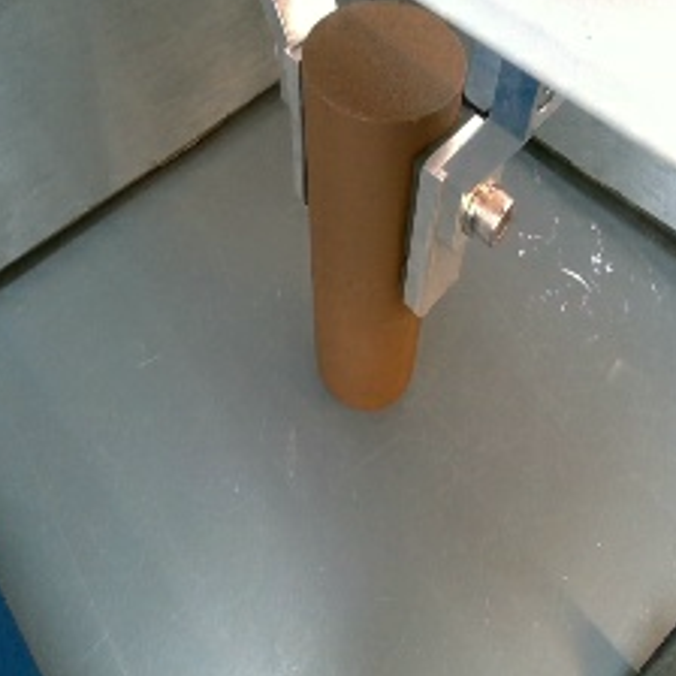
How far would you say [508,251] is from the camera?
22.0cm

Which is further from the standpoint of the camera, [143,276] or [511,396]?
[143,276]

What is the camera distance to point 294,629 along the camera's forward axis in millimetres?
150

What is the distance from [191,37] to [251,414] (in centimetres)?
15.6

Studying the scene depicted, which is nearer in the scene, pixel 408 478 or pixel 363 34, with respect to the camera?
pixel 363 34

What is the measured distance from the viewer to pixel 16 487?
171 millimetres

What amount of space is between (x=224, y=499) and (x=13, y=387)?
9.6 cm

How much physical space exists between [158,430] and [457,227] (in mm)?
126

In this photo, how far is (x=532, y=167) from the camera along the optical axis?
9.69 inches

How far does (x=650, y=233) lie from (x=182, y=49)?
242 millimetres

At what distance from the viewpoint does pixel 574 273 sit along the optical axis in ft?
0.702

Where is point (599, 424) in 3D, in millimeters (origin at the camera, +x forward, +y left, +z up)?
(181, -101, -25)

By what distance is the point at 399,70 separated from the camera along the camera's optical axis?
11.7 cm

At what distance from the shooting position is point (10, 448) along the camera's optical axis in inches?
6.99

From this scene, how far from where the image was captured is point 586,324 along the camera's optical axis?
0.661 ft

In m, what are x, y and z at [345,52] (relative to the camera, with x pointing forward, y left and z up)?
(0.120, -0.002, 0.055)

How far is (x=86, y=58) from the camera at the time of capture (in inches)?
8.54

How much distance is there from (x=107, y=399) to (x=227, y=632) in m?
0.085

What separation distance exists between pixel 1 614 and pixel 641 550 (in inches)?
8.13

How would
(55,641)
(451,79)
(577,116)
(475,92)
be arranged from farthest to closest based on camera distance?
(475,92) > (577,116) > (55,641) > (451,79)

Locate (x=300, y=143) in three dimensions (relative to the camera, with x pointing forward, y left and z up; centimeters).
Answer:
(13.6, 1.1, 4.2)

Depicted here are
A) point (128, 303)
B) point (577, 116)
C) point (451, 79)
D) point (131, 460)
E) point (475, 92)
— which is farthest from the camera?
point (475, 92)

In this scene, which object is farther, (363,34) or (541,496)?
(541,496)
